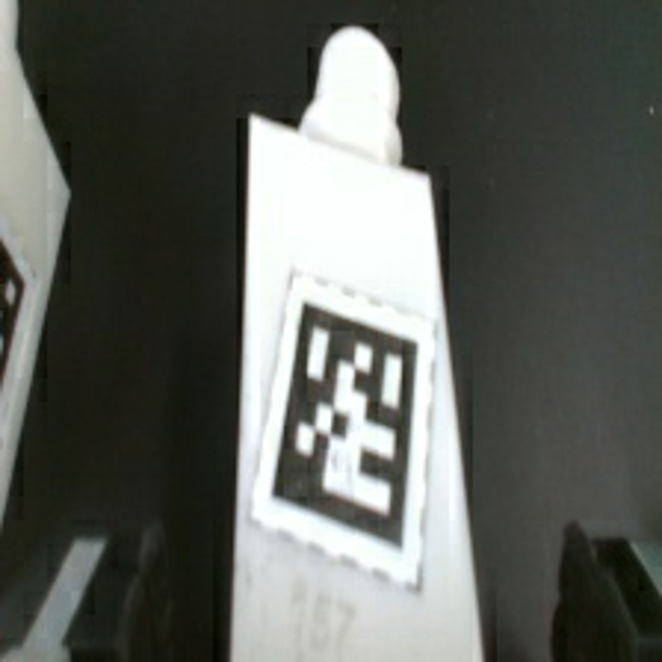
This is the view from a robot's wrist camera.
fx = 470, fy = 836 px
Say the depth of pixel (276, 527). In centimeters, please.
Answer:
Somewhere near 6.8 cm.
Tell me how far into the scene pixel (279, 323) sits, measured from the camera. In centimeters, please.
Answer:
7.8 cm.
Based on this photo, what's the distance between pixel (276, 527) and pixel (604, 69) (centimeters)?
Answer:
Straight line: 13.9 cm.
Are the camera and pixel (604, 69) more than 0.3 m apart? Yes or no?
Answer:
no
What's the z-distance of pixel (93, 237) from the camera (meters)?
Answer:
Estimated at 0.123 m.
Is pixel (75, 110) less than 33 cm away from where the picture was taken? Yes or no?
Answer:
yes
